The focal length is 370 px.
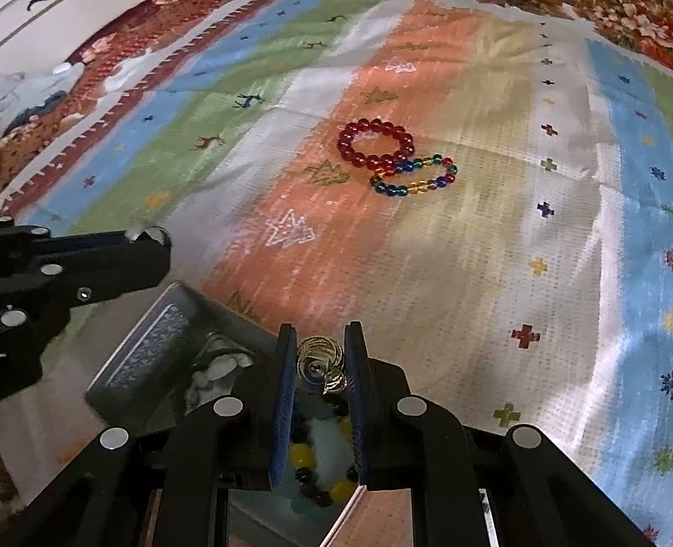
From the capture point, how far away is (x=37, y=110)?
466 mm

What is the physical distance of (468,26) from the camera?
456mm

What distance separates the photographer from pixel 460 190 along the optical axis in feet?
0.971

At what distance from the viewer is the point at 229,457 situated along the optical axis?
0.226 feet

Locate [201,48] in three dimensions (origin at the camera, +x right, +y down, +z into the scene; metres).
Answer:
(-0.227, -0.376, 0.512)

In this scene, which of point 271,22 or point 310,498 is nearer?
point 310,498

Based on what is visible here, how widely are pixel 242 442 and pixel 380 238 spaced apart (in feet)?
0.730

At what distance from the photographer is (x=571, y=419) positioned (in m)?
0.185

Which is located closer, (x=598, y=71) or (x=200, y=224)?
(x=200, y=224)

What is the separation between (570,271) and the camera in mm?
243

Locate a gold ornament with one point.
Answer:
(321, 364)

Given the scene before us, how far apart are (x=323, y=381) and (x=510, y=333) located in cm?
16.2

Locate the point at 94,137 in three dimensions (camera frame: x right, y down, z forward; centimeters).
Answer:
(-33.8, -18.5, 41.3)

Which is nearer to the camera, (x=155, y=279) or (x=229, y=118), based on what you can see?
(x=155, y=279)

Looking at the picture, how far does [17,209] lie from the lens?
33.7cm

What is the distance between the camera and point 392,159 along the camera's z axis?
12.67 inches

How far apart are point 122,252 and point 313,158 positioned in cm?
24.8

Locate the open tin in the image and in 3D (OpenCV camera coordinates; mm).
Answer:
(266,524), at (-39, 147, 177)

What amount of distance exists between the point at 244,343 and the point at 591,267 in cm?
25.9
